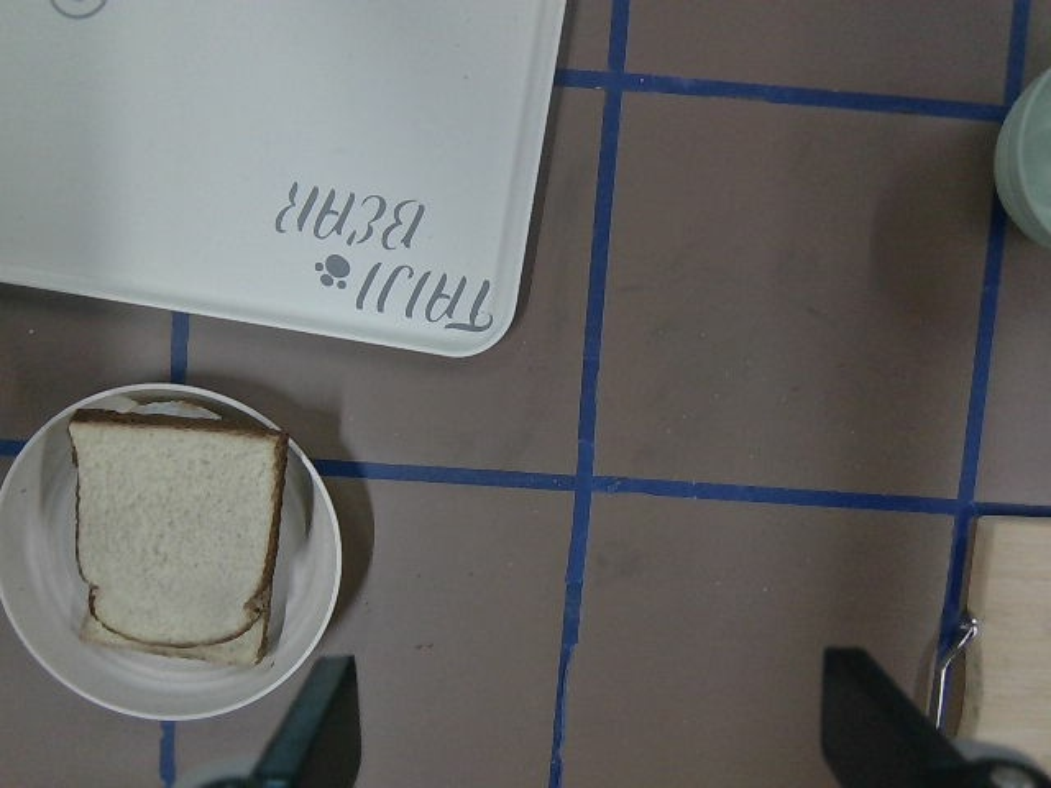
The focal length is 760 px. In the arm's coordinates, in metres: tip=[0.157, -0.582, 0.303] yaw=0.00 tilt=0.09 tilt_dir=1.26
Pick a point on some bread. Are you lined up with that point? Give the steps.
Bread: pixel (176, 493)
Where the gripper would land: (537, 474)
Offset right in the image ≈ -0.197 m
Offset up in the image ≈ 0.002 m
Image right, in the arm's axes = (cos(yaw), sin(yaw)) = (cos(0.00), sin(0.00)) = (1.000, 0.000)
Image up, in the arm's axes = (-sin(yaw), cos(yaw)) = (0.000, 1.000)
Move = offset right × image right + offset up × image up = -0.197 × (1.000, 0.000) + 0.002 × (0.000, 1.000) = (-0.197, 0.002) m
New position = tip + move = (0.157, -0.582) + (-0.197, 0.002) = (-0.040, -0.580) m
Distance to move = √((-0.197)² + 0.002²) = 0.197 m
Lined up (within 0.02 m)? 0.197 ≥ 0.02, so no
